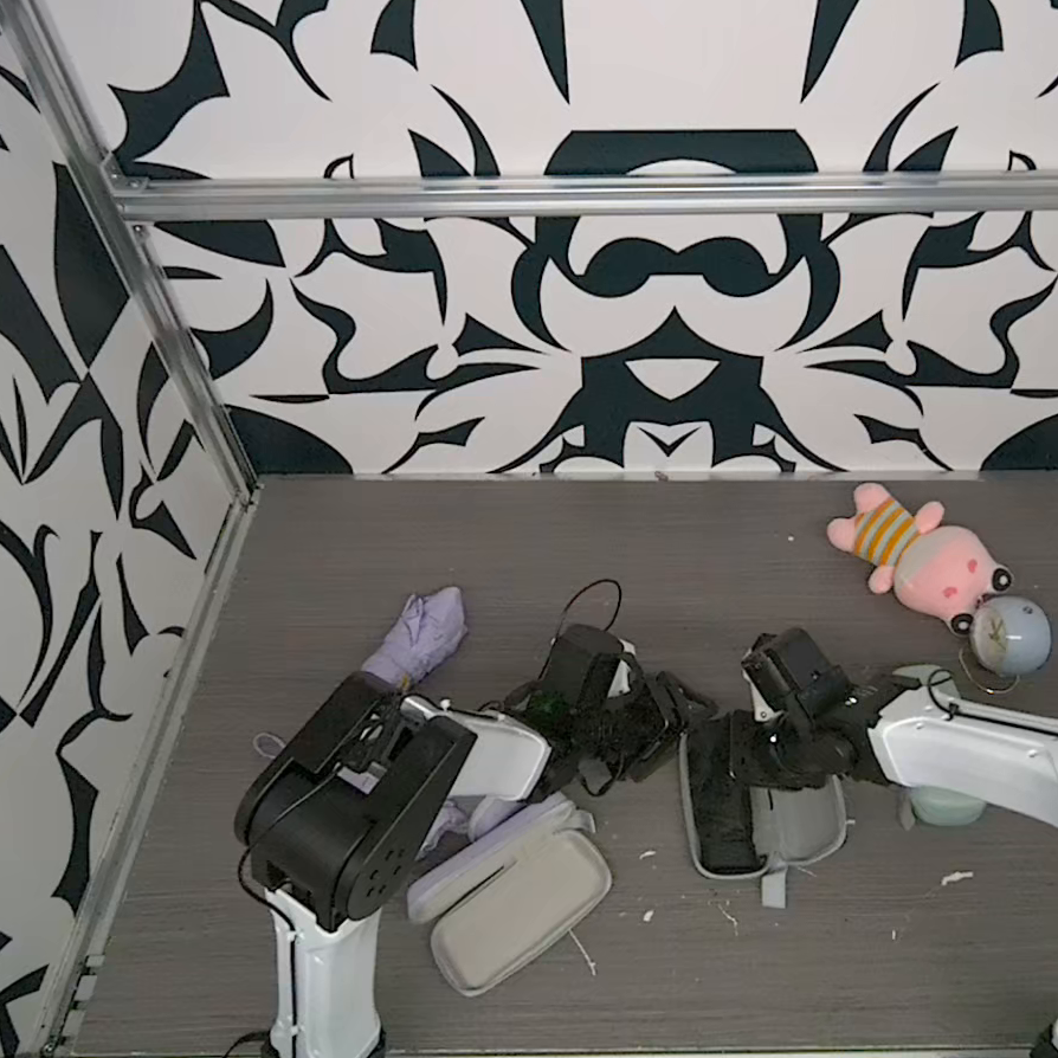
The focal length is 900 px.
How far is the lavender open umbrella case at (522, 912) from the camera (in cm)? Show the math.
Edges: (440, 980), (603, 844)
Actual size ≈ 19.1 cm
Size in pixels = √((603 - 440)² + (980 - 844)²) = 212 px
Distance from the camera = focal length · actual size / size in pixels = 900 · 19.1 / 212 = 81.1 cm
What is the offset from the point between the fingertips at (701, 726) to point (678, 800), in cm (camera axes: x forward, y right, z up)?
-3.7, -2.6, -7.0
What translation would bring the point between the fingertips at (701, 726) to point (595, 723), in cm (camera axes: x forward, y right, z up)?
-12.1, -10.7, 2.3
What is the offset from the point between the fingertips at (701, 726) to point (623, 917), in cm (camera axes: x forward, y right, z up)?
-9.5, -8.2, -16.7
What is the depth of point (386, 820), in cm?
51.2
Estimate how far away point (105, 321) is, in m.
0.99
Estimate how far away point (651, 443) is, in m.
1.24
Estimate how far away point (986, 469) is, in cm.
126.2
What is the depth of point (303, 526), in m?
1.20
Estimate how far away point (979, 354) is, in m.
1.14
